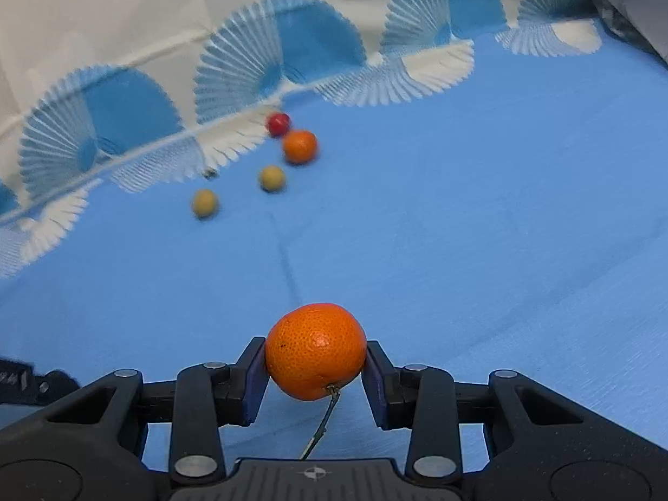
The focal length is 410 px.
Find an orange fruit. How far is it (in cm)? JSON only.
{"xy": [315, 348], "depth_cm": 12.0}
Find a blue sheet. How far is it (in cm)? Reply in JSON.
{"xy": [553, 221], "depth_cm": 28.5}
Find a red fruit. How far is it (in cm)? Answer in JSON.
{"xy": [279, 121], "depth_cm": 47.8}
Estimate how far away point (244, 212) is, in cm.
39.5
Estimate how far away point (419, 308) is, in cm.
26.8
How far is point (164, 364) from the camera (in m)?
0.289
